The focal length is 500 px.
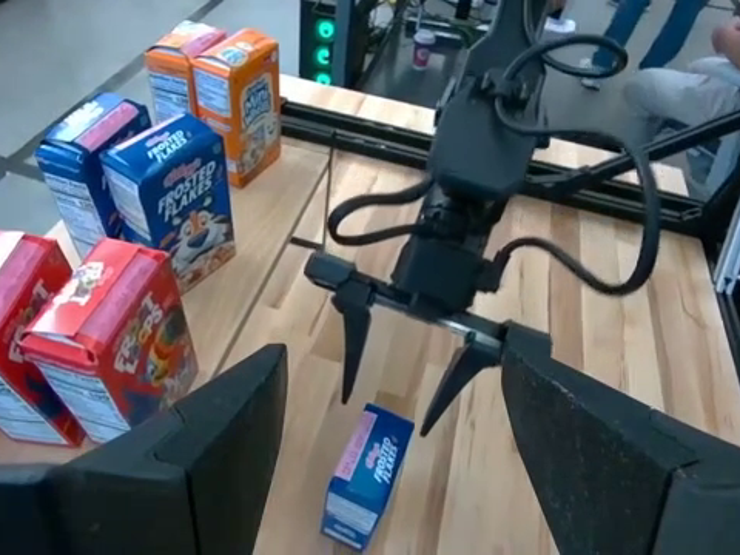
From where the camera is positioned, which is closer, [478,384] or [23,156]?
[478,384]

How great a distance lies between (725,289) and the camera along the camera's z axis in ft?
2.278

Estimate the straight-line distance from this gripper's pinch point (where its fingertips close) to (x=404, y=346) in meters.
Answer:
0.468

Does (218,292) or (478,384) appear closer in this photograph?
(218,292)

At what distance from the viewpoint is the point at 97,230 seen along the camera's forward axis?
364mm

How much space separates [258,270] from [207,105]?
0.152m

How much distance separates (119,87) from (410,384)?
2503mm

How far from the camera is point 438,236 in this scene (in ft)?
1.149

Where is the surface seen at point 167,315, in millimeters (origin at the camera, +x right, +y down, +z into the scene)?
(-119, 22, 289)

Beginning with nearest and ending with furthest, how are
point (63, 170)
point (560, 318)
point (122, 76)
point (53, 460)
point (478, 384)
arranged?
1. point (53, 460)
2. point (63, 170)
3. point (478, 384)
4. point (560, 318)
5. point (122, 76)

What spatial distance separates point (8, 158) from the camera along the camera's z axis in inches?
78.16

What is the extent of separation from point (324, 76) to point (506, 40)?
2156 millimetres

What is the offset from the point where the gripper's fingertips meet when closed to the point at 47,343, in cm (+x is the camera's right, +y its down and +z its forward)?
(-15.8, 1.1, 11.8)

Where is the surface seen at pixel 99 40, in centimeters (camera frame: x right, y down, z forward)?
(-149.5, -130.6, 270.2)

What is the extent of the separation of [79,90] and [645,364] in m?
2.673

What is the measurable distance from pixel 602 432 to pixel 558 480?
0.017m

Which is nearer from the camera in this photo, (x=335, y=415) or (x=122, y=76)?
(x=335, y=415)

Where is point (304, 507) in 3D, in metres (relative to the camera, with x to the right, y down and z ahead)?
(-0.059, 0.208, 0.445)

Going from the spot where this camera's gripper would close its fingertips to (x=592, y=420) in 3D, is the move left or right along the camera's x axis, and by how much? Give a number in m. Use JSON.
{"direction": "right", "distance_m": 0.026}

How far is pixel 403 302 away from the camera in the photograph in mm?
368

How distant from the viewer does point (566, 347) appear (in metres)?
0.598

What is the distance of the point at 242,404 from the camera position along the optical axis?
75 mm

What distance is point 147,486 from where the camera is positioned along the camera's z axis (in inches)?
1.90

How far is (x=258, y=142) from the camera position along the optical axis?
1.594 ft

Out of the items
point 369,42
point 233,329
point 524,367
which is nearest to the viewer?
point 524,367

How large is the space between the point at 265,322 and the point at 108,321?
33.6 cm

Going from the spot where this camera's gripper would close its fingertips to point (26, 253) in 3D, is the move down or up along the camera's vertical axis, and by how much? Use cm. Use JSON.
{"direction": "up", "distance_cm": 3.2}
